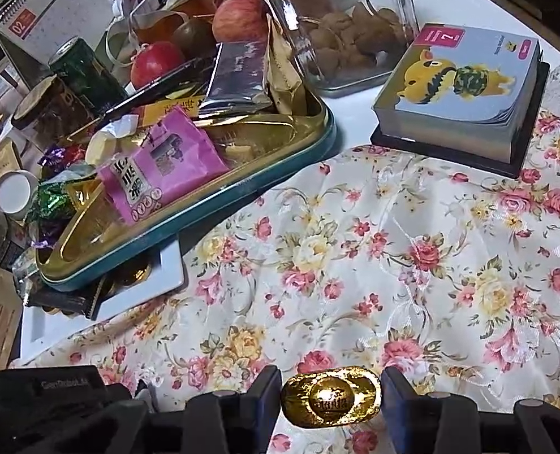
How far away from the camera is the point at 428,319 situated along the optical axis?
0.254 meters

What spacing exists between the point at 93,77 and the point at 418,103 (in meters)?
0.414

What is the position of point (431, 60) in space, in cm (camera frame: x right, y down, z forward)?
(12.7, -14.9, 33.2)

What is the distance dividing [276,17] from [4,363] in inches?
18.46

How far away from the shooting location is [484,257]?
0.258 metres

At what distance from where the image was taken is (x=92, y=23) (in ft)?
1.951

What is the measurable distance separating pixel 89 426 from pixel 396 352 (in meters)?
0.211

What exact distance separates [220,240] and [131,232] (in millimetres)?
78

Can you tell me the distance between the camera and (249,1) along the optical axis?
0.465 metres

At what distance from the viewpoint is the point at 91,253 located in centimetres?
34.0

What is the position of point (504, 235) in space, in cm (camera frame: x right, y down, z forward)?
(15.2, 0.3, 26.0)

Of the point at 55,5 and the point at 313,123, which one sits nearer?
the point at 313,123

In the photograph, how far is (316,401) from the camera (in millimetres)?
129

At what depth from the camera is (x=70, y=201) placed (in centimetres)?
36.8

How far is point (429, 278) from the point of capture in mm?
271

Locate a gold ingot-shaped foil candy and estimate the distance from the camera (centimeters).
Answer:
(331, 403), 12.8 centimeters

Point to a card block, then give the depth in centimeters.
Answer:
[465, 90], 29.9 centimeters

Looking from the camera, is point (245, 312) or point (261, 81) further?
point (261, 81)

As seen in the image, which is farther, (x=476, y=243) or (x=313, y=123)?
(x=313, y=123)
